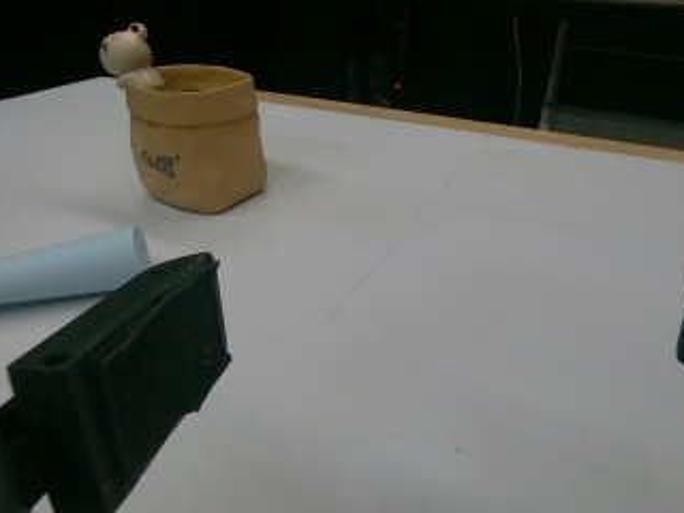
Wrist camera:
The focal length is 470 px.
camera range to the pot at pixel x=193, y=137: 27.1 cm.
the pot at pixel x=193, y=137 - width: 7.8 cm.
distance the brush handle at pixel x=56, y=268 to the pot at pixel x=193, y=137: 10.1 cm.
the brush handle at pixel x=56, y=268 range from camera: 21.4 cm.
